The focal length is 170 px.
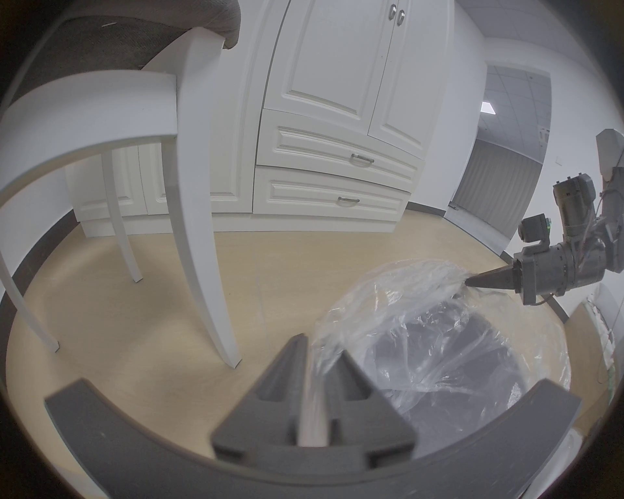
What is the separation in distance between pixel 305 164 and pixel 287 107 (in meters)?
0.198

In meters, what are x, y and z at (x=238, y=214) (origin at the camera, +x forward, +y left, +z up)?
(0.601, 0.277, 0.135)

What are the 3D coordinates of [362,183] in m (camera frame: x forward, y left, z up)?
(0.679, -0.216, 0.285)

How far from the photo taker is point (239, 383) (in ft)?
0.765

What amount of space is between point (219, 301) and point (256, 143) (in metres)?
0.507

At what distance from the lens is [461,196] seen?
4.351 m

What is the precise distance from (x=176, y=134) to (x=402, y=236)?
3.573 ft

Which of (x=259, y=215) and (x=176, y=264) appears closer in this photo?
(x=176, y=264)

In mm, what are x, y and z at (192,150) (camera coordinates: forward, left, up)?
(81, 73, 61)

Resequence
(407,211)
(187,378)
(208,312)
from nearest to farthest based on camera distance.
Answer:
(208,312) → (187,378) → (407,211)

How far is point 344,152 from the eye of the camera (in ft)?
1.860

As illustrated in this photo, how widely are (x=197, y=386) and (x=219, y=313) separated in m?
0.195

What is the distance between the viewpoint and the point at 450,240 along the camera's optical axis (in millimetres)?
1162

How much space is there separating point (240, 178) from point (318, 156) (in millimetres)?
284

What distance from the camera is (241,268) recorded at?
18.91 inches

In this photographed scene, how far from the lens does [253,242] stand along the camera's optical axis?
1.970ft

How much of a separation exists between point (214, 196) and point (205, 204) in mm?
517

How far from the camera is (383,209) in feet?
2.650

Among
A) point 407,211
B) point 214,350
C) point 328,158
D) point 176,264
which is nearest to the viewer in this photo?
point 214,350

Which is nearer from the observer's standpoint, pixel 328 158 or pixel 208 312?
pixel 208 312

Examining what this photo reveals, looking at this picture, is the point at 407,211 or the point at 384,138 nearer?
the point at 384,138

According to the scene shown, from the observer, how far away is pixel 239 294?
0.400 m

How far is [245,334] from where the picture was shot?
0.318 metres
